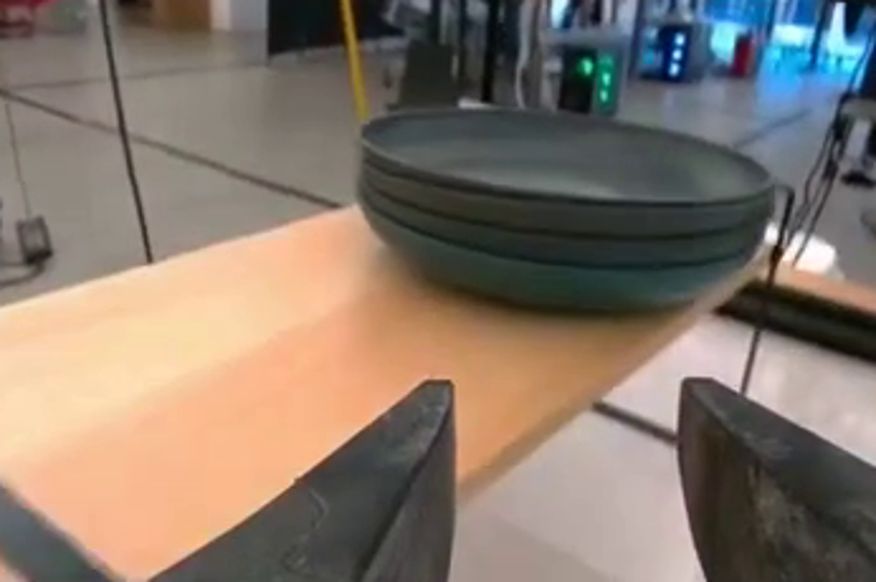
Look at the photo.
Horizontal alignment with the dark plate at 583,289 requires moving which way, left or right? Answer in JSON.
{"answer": "right"}

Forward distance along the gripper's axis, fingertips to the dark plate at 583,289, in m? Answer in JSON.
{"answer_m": 0.217}

